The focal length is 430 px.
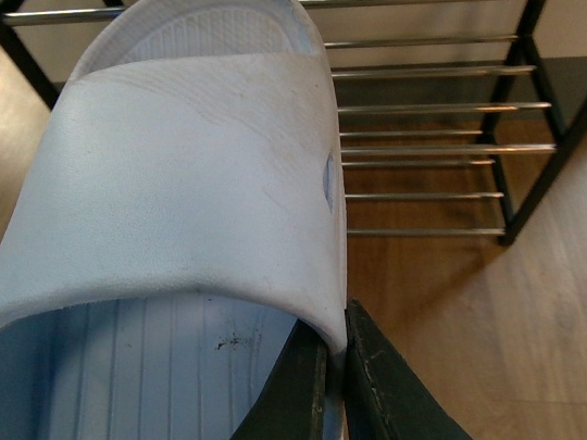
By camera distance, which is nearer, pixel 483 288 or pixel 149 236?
pixel 149 236

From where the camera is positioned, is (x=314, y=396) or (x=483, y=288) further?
(x=483, y=288)

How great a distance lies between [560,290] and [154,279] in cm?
60.5

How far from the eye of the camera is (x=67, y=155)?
9.2cm

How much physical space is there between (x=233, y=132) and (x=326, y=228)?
29 mm

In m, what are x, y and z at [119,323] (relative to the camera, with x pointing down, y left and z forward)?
(0.031, 0.052, 0.130)

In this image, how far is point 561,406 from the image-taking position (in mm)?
481

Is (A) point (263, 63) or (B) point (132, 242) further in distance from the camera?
(A) point (263, 63)

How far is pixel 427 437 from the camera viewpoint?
0.199ft

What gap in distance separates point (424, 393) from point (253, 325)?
0.074 metres

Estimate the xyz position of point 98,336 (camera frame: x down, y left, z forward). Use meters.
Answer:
(0.034, 0.057, 0.126)

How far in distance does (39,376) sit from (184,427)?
0.040 meters

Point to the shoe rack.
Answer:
[440,112]

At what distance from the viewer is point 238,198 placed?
0.083 m

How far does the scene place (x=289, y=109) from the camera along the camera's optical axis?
0.341ft

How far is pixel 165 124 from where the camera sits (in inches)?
3.70

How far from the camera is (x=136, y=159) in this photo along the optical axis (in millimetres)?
88

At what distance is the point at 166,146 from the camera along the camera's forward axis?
0.090 m

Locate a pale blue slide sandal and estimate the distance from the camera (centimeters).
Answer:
[191,189], 8.3 centimeters
